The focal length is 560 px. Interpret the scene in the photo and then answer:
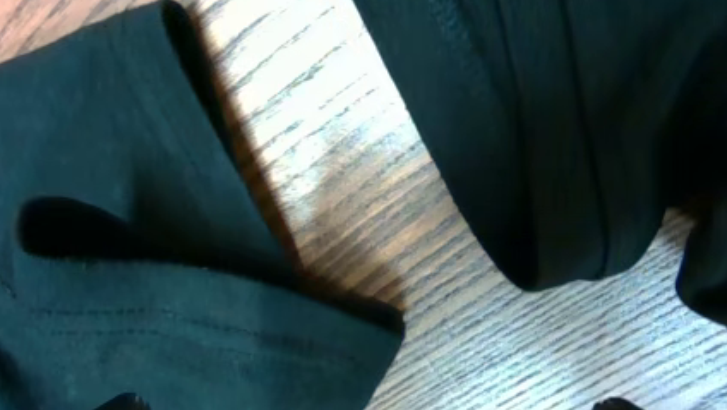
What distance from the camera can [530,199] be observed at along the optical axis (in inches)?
5.04

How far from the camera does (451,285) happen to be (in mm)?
155

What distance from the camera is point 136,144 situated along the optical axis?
0.155m

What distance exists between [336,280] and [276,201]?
2.9cm

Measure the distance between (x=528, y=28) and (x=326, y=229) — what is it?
74mm

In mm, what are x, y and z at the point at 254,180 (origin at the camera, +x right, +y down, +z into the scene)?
(-31, -7, 158)

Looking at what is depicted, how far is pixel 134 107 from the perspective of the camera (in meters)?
0.150

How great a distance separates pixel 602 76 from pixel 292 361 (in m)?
0.105

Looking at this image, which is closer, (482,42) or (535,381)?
(482,42)

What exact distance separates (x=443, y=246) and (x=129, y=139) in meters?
0.091

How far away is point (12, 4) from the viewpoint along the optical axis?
0.159 m

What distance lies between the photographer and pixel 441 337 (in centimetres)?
16.0

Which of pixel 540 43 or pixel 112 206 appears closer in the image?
pixel 540 43

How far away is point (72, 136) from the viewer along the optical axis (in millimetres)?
161

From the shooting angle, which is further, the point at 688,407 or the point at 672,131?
the point at 688,407

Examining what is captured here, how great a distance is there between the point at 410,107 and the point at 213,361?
0.084 metres

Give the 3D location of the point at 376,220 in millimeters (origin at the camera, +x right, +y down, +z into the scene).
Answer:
(4, 4, 154)

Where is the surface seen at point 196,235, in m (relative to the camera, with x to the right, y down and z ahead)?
(-0.048, 0.009, 0.160)

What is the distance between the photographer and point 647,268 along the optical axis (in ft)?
0.470

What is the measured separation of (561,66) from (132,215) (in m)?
0.122

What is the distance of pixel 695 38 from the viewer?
0.120 meters
